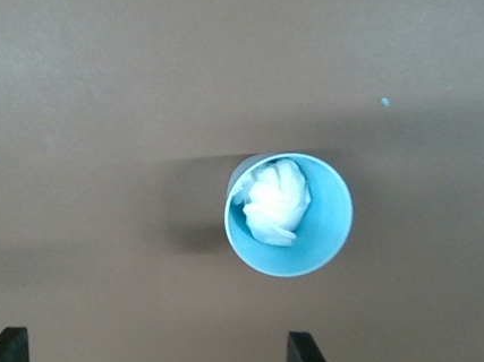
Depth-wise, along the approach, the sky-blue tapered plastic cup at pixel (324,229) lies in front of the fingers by 13.2 cm.
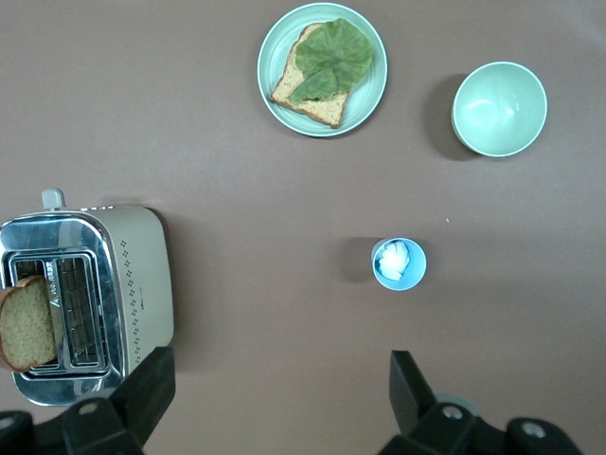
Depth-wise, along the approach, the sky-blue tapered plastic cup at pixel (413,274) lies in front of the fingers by 38.8 cm.
